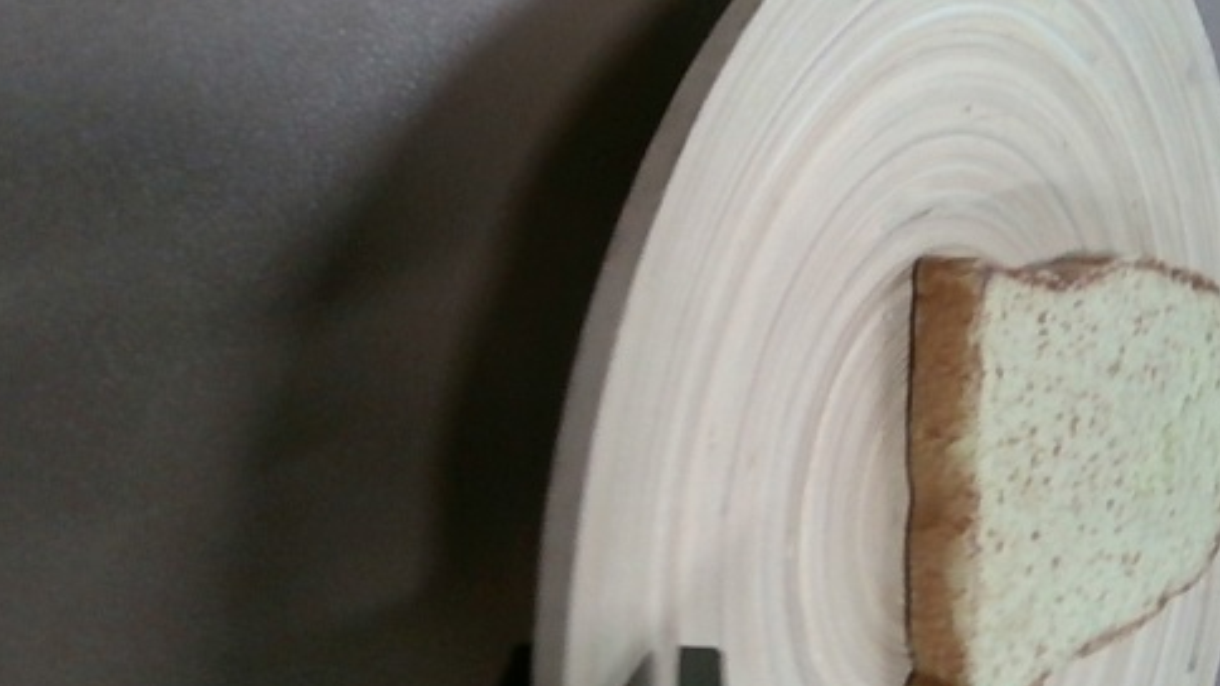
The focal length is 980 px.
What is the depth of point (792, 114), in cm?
17.0
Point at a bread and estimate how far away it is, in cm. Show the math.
Position in the image: (1077, 379)
Edges: (1075, 258), (1075, 656)
Span in pixels = 656 − 258 = 398 px
Actual span ≈ 10.8 cm
Depth = focal length × actual span / span in pixels = 980 × 10.8 / 398 = 26.6 cm
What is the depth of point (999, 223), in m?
0.248
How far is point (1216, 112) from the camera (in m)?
0.297
